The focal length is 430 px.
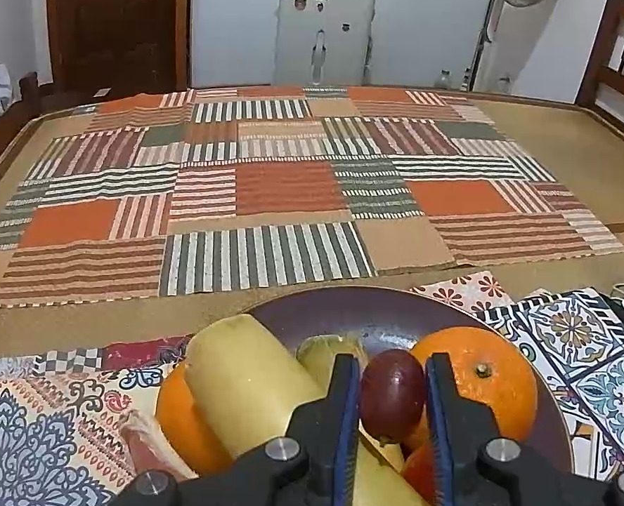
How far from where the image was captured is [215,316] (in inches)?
20.31

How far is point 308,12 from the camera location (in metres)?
1.441

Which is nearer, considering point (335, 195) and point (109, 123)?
point (335, 195)

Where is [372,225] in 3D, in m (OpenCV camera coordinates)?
(0.093, -0.043, 0.667)

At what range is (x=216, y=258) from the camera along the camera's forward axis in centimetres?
59.5

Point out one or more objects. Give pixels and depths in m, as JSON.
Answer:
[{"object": "patchwork mat", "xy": [282, 198], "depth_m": 0.718}, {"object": "dark red grape", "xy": [392, 391], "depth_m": 0.111}, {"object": "brown plate", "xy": [556, 437], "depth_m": 0.170}]

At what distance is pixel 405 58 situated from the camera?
195.7cm

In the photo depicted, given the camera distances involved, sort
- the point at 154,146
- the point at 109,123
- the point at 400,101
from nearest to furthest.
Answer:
the point at 154,146, the point at 109,123, the point at 400,101

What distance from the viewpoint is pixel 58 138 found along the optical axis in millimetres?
907

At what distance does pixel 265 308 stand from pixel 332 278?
0.337 metres

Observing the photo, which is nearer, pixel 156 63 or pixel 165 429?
pixel 165 429

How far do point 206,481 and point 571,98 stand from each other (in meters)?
1.879

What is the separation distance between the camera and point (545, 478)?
6.1 centimetres

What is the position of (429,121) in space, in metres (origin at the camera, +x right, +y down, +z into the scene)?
(0.291, -0.337, 1.036)

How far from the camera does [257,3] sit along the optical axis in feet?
5.596

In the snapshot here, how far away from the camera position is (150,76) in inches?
91.92

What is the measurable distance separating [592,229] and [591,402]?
623 millimetres

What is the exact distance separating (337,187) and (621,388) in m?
0.596
